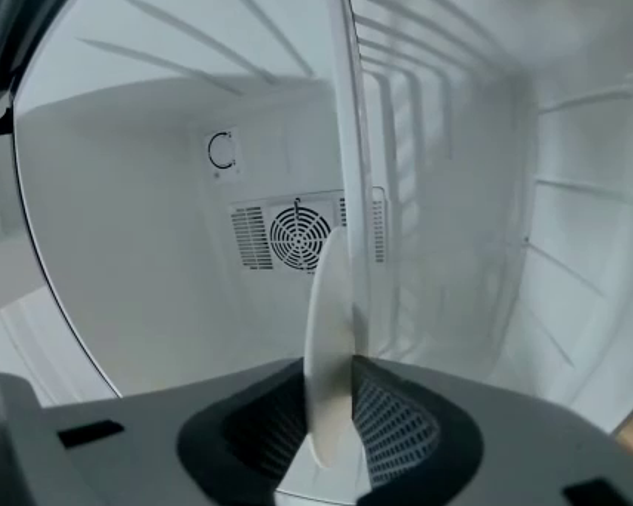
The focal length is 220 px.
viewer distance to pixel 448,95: 0.175 m
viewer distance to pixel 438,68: 0.163 m
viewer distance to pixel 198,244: 0.283 m
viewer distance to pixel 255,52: 0.132 m
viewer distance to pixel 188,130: 0.247 m
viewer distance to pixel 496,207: 0.201 m
